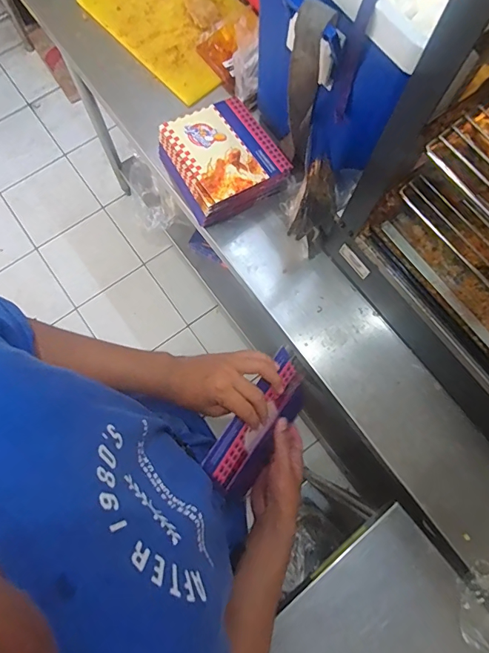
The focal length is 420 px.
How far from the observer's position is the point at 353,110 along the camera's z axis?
22.22 inches

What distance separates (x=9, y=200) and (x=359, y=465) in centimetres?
165.0

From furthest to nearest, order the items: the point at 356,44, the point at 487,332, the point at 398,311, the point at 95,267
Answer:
the point at 95,267 → the point at 398,311 → the point at 487,332 → the point at 356,44

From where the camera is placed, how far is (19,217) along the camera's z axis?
5.472 feet

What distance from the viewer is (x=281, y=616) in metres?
0.583

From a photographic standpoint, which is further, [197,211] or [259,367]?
[197,211]

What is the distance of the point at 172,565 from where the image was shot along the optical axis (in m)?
0.267

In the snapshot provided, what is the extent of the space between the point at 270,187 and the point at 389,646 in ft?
2.349

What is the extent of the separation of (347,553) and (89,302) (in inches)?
50.91

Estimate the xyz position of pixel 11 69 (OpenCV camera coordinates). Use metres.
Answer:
(-0.994, -1.095, 1.798)

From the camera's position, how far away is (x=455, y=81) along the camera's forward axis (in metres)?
0.417

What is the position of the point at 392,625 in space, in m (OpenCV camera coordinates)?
(0.204, 0.411, 0.582)

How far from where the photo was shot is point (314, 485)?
4.266 feet

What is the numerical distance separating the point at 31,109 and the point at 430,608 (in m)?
2.096

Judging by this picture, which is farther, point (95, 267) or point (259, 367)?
point (95, 267)

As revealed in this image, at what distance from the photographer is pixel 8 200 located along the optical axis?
5.529 feet

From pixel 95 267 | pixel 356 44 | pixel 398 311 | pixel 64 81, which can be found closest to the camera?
pixel 356 44

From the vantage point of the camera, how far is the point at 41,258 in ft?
5.343

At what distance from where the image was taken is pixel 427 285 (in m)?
0.595

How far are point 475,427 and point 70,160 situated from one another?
1.725 metres

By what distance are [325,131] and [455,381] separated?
0.450m

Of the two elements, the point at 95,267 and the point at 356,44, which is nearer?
the point at 356,44

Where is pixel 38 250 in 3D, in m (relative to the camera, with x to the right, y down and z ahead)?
(-0.798, -0.295, 1.636)
